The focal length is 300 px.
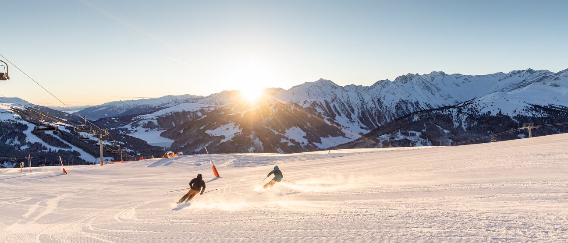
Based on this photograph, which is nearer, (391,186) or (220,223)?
(220,223)

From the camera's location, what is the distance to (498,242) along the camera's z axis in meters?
4.78

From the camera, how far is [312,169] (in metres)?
21.8

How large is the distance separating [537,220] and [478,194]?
278 centimetres

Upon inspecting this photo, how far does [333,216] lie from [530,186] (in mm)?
5947

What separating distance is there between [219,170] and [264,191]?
19.8 metres

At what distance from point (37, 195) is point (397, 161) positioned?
21564mm

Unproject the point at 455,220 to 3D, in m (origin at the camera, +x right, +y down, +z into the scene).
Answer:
(3.46, 1.99, 6.09)

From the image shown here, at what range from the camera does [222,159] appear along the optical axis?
4019cm

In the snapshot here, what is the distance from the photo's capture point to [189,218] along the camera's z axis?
8930 millimetres

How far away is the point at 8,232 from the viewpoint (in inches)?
359

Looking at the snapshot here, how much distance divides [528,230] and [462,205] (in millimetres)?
2127

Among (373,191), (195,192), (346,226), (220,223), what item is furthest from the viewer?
(195,192)

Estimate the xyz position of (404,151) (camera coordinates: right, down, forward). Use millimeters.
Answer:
(13046, 3279, 32781)

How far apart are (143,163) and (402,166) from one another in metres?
32.6

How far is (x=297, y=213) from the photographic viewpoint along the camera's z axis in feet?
26.7

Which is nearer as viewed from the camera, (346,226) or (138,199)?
(346,226)

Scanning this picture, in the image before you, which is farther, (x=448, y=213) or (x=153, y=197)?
(x=153, y=197)

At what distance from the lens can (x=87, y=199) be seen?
1502cm

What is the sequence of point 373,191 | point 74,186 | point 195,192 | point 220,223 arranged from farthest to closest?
point 74,186
point 195,192
point 373,191
point 220,223

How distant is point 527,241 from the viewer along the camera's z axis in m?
4.70

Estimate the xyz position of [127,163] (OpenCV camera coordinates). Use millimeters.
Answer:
(-20084, 5449, 38750)

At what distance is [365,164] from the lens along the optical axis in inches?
795
